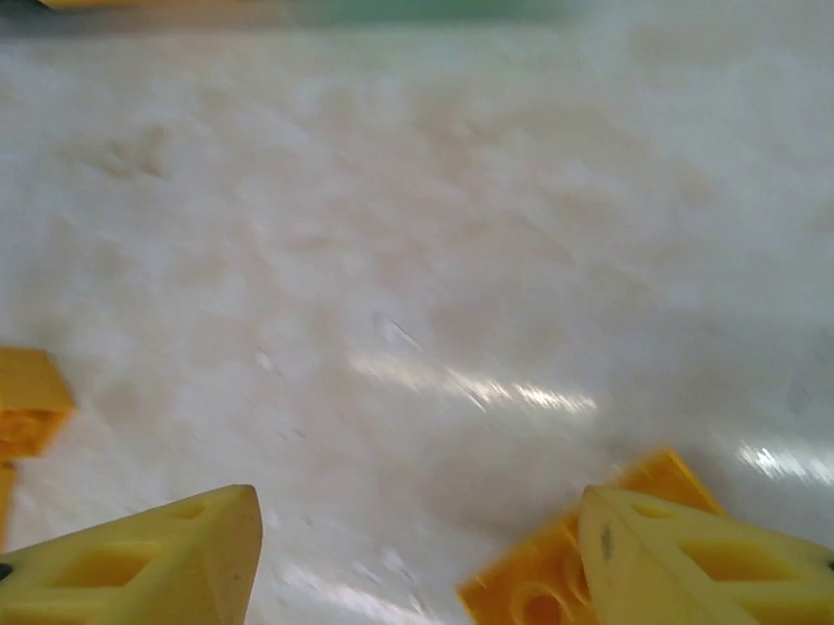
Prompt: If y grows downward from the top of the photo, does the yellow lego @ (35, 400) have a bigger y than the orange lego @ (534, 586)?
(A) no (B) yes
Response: A

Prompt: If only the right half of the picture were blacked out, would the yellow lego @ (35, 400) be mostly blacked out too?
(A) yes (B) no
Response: B

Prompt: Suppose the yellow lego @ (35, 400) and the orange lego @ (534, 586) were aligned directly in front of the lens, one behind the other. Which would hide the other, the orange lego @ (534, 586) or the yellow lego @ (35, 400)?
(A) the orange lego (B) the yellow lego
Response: A

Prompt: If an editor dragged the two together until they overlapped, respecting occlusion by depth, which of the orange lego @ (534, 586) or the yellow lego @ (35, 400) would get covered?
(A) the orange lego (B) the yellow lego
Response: B

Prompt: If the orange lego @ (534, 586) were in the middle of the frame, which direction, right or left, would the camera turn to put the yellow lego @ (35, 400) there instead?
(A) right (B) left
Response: B

